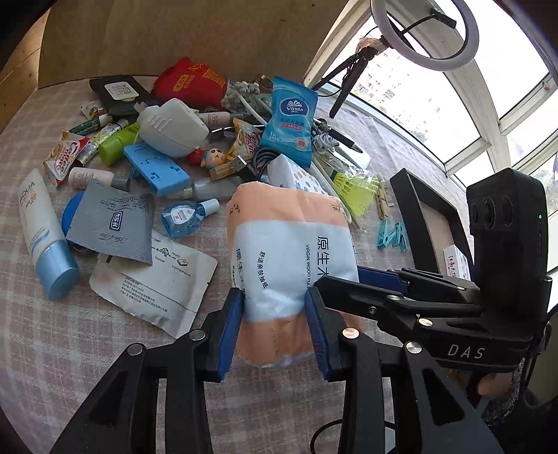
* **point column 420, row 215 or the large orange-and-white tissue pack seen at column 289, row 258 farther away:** point column 420, row 215
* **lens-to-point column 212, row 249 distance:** 19 cm
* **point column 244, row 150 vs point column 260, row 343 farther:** point column 244, row 150
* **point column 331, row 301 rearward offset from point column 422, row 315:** 4 cm
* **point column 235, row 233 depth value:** 12 cm
